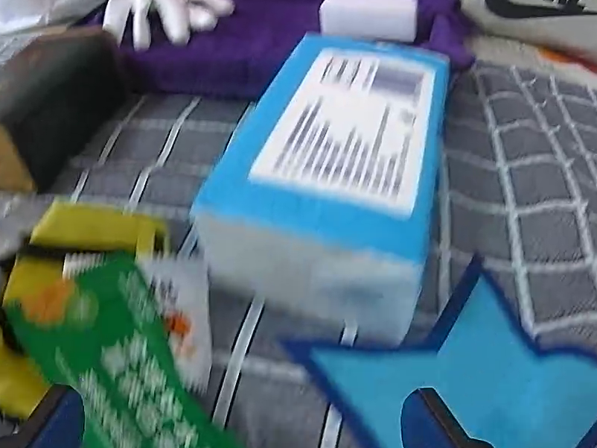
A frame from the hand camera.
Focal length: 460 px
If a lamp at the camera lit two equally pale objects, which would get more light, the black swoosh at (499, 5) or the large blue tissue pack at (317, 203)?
the large blue tissue pack
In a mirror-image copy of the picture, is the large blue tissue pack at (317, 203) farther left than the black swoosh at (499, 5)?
no
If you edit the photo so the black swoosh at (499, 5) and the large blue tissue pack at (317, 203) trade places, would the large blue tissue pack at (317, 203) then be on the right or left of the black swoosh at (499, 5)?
right
